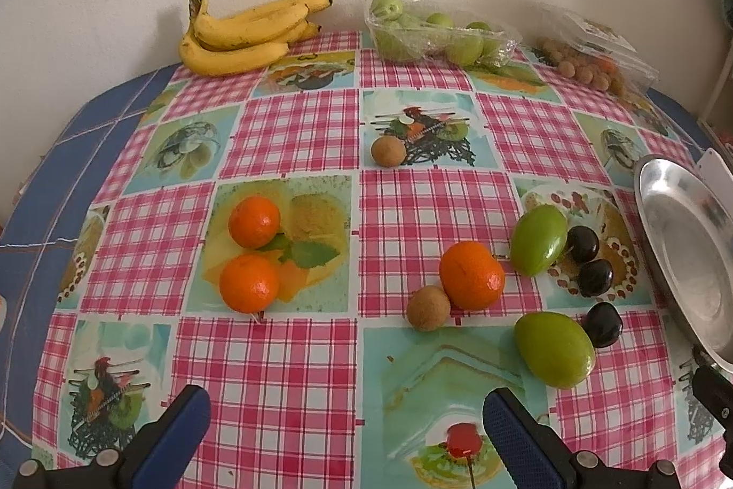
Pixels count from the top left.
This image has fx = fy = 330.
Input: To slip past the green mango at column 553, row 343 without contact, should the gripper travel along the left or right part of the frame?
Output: left
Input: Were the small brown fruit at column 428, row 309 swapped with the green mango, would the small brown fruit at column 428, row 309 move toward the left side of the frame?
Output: no
